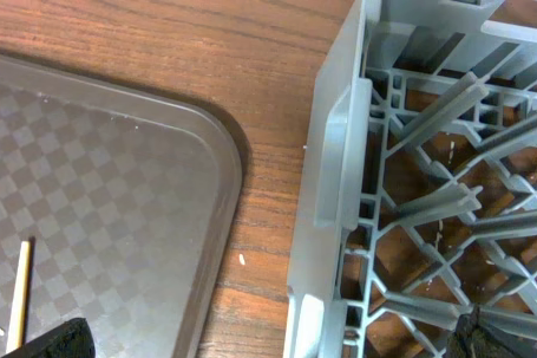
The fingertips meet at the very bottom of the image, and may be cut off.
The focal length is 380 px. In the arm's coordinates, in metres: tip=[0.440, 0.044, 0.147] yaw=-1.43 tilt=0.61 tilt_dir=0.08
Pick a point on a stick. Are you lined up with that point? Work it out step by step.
Stick: at (17, 317)
Where the gripper would land if it went straight down: (255, 308)
Gap right in the image ≈ -0.148 m
Gap up in the image ≈ -0.006 m
Image right, in the arm's axes = (cos(yaw), sin(yaw)) = (cos(-1.43), sin(-1.43)) = (0.140, -0.990)
Image up, in the arm's axes = (-sin(yaw), cos(yaw)) = (0.990, 0.140)
Move = gap right × image right + gap up × image up = -0.148 × (0.140, -0.990) + (-0.006) × (0.990, 0.140) = (-0.027, 0.146) m
Goal = tip + move = (0.440, 0.044) + (-0.027, 0.146) = (0.413, 0.190) m
Distance to move = √((-0.027)² + 0.146²) = 0.148 m
Lined up (within 0.02 m)? 0.148 ≥ 0.02, so no
